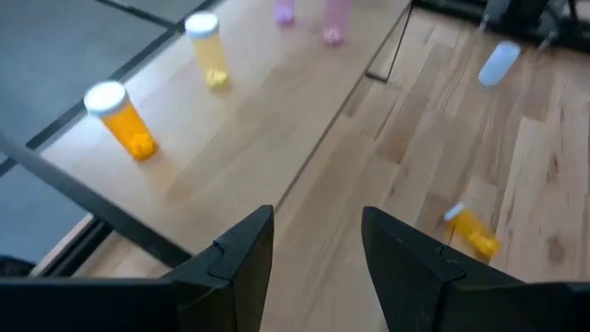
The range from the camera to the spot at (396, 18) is 33.1cm.
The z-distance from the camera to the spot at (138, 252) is 35.0cm.
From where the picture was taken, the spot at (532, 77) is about 49.1cm away.
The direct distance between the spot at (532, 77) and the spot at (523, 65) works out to 3.1cm.
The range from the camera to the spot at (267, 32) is 32.1cm.
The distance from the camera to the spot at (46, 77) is 169.1cm.
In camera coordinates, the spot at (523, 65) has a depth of 50.8cm.
